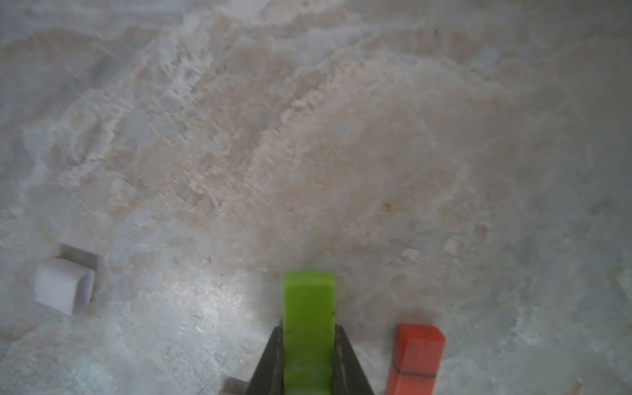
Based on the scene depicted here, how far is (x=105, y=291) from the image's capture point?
3.72 inches

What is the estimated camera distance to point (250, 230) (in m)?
0.09

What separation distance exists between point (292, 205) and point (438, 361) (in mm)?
84

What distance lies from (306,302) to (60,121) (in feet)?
0.36

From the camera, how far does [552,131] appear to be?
0.08 metres

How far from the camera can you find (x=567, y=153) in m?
0.08

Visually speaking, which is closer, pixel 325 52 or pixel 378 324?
pixel 325 52

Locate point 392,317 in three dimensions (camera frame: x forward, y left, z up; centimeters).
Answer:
(9.6, -3.7, -4.4)

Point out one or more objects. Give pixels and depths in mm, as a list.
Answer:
- red drive (418, 356): 90 mm
- bright green usb drive (309, 307): 79 mm

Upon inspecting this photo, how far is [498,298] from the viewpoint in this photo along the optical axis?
0.09 m

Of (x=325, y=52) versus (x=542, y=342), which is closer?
(x=325, y=52)

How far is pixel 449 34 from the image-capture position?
7.5cm

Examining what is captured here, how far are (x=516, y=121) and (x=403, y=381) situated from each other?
10.4 cm

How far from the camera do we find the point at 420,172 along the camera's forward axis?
0.275ft

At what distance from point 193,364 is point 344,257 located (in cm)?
8.4

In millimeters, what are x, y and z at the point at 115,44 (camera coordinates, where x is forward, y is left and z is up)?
(76, 65, 52)

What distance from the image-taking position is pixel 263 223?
88 millimetres
